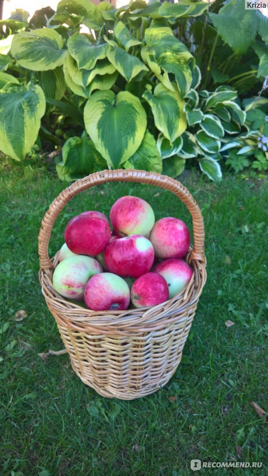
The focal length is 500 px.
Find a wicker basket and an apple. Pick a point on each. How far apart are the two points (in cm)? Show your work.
Wicker basket: at (132, 331), depth ≈ 65.8 cm
Apple: at (130, 256), depth ≈ 70.9 cm
Offset across the image ≈ 9.7 cm
Depth offset = 70.9 − 65.8 = 5.1 cm
Straight-line distance = √(offset across the image² + depth offset²) = √(9.7² + 5.1²) = 11.0 cm
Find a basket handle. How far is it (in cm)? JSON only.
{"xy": [121, 177], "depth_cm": 66.4}
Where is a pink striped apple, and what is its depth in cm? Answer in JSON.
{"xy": [74, 275], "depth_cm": 70.5}
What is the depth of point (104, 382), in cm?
75.7
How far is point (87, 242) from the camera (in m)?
0.730
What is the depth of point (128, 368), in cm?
72.3
